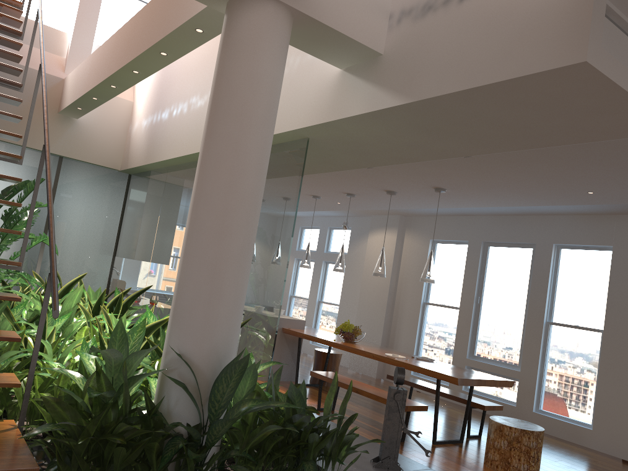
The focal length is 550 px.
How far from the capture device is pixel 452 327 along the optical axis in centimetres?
814

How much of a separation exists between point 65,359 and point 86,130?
11.6 ft

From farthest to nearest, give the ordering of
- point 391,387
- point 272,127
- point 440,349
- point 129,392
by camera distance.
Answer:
point 440,349
point 391,387
point 272,127
point 129,392

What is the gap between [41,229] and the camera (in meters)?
5.93

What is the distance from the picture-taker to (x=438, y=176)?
5.21 meters

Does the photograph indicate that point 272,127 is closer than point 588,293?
Yes

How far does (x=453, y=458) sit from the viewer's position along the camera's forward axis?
16.1 ft

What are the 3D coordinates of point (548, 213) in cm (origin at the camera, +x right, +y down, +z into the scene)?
(301, -28, 706)

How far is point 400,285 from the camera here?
9.02 metres

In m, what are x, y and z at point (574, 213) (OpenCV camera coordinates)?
(3.22, -0.27, 6.80)

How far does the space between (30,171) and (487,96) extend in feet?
16.8

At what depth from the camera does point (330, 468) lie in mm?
2923

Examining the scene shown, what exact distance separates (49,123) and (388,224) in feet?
17.9

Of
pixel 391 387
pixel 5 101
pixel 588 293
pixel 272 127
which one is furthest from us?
pixel 588 293

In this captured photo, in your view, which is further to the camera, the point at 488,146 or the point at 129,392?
the point at 488,146

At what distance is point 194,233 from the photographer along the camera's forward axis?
2.44 meters

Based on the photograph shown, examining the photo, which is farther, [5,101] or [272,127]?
[5,101]

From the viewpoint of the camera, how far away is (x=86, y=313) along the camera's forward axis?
13.2 feet

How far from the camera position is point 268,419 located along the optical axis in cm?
276

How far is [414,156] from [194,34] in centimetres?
159

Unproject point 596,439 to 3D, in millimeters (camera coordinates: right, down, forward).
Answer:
(3187, 2304, 6193)

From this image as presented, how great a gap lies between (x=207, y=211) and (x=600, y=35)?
67.2 inches

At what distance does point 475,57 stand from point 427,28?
40 centimetres
